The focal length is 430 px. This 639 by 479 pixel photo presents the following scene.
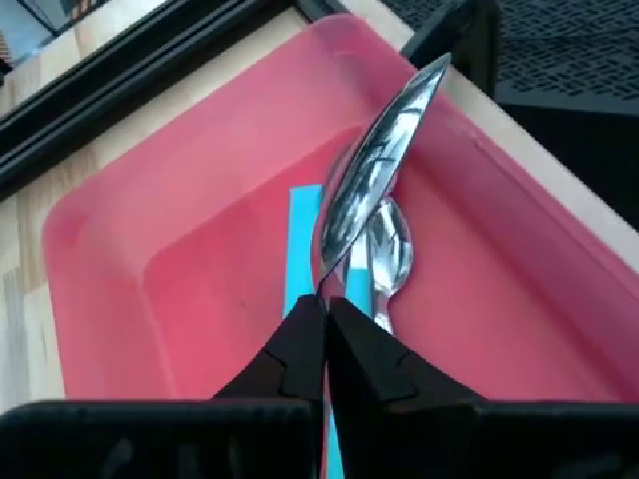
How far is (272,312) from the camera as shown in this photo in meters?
0.223

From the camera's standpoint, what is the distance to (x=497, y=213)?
19.1 cm

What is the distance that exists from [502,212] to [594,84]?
1.449ft

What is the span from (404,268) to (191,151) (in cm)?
12.7

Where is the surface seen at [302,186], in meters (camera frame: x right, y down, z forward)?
(-0.010, -0.029, 0.239)

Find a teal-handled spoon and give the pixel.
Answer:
(373, 153)

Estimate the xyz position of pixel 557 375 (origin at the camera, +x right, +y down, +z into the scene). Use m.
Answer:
(0.093, 0.054, 0.177)

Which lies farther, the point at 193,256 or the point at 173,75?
the point at 173,75

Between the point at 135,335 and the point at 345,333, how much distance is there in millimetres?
174

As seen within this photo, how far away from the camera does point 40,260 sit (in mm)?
295

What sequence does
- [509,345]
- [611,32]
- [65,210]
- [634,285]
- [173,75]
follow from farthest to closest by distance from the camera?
[611,32] > [173,75] > [65,210] > [509,345] > [634,285]

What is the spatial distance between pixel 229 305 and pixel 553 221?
0.513 ft

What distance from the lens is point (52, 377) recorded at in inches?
9.77

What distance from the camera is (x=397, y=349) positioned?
7.7 cm

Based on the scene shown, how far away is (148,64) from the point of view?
0.322 metres

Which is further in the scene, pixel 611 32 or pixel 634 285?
pixel 611 32

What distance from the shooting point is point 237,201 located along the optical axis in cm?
26.1

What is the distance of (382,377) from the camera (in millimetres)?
67
